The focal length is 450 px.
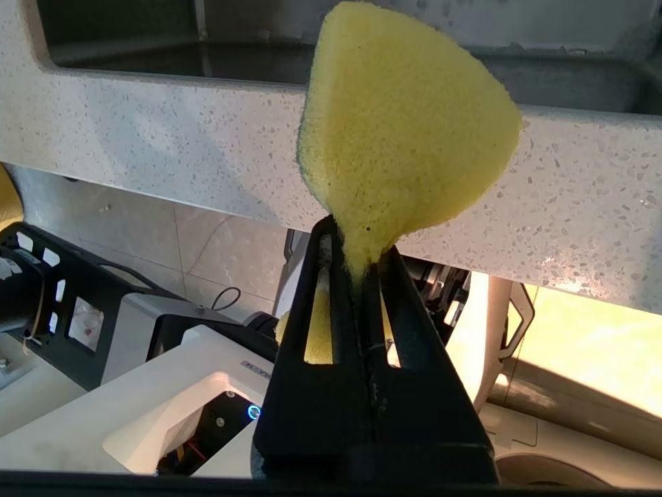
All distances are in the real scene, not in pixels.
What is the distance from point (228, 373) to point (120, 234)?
60.46 inches

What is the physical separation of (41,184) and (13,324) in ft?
5.425

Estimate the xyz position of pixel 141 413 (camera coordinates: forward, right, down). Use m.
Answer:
(0.313, -0.138, 0.119)

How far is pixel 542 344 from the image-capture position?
120.3 cm

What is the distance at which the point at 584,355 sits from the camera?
116.7cm

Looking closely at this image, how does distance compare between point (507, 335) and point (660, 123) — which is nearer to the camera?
point (660, 123)

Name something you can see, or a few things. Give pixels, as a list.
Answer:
- sponge [405, 117]

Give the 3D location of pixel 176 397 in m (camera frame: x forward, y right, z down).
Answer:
(0.349, -0.124, 0.119)

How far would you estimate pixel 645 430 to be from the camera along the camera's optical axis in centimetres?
116.1

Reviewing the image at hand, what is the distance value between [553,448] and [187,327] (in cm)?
108.1

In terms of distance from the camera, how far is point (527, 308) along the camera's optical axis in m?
0.950

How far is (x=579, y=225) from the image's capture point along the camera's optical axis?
0.250 metres

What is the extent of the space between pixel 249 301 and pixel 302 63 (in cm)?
122.6

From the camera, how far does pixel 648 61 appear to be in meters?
0.346

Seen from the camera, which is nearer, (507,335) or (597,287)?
(597,287)

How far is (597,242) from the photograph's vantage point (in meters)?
0.250

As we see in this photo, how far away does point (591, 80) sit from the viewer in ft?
1.032

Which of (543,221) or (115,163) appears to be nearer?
(543,221)
